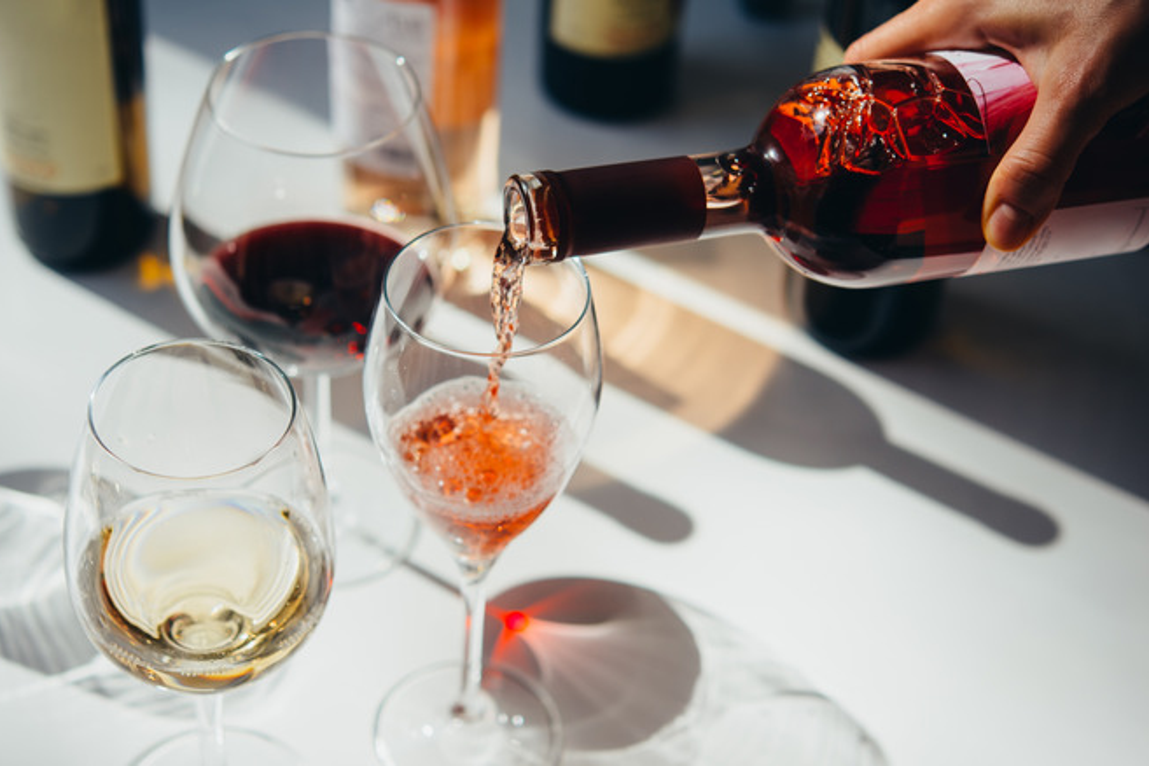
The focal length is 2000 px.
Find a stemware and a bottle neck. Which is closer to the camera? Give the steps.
Stemware: pixel (306, 231), depth ≈ 77.2 cm
Bottle neck: pixel (625, 205), depth ≈ 63.6 cm
Comparison: 63.6 < 77.2
Closer to the camera: bottle neck
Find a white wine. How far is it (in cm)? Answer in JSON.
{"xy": [205, 588], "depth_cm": 68.3}
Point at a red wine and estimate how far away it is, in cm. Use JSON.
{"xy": [301, 289], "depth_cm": 75.9}
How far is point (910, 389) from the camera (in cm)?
87.8
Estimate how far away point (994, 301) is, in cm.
92.4
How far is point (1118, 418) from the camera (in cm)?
87.1
